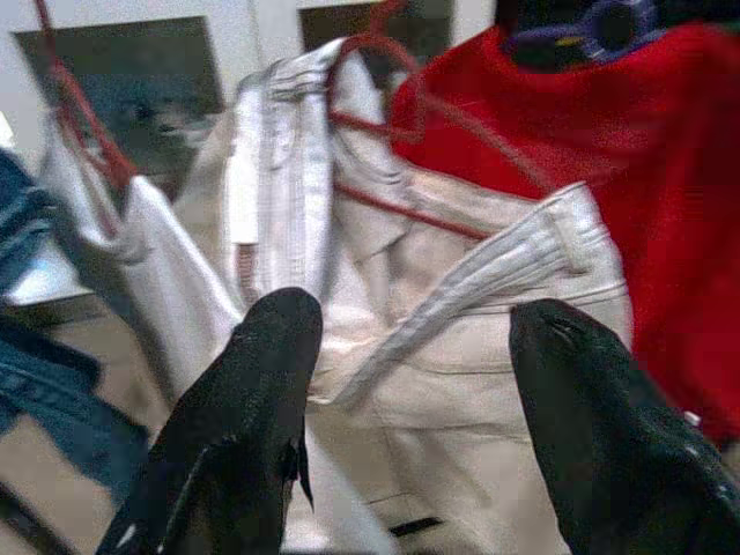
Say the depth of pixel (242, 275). 0.33 meters
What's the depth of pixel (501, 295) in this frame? 0.27 meters
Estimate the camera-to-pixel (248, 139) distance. 0.33 meters
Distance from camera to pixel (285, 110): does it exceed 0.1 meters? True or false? true
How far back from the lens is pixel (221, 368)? 0.07 meters
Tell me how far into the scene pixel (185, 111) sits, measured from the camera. 0.87 meters
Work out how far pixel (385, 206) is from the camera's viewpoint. 0.34 meters
